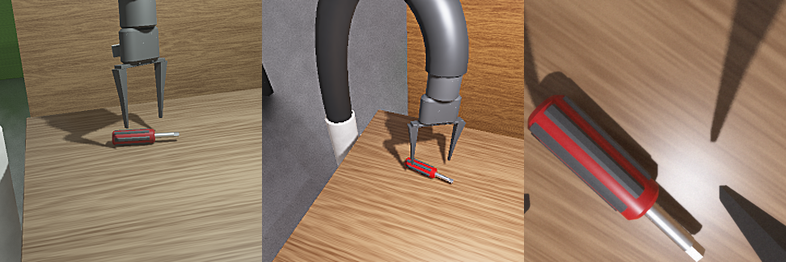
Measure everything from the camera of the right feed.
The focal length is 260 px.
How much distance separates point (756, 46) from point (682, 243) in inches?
4.48

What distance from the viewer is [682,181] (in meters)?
0.159

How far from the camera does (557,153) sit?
13.1cm

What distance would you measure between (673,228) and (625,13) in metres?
0.120

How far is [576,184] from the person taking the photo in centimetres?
16.6

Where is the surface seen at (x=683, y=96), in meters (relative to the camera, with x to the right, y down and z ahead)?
(0.016, -0.019, 0.146)

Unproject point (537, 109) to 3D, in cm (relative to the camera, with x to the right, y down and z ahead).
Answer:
(-5.9, -1.1, 12.9)

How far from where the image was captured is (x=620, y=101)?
0.149 m

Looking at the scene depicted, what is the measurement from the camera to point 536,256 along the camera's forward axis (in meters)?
0.183

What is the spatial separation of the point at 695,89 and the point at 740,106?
0.026m

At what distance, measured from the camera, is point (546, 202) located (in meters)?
0.171

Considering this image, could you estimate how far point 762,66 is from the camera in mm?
139

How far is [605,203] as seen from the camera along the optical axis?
6.59 inches

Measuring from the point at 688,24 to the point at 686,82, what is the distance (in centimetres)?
2.9

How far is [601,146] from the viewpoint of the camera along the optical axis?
13.5 centimetres

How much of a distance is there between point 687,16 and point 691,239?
4.83 inches

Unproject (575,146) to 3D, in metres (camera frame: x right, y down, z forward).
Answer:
(-0.040, 0.008, 0.130)
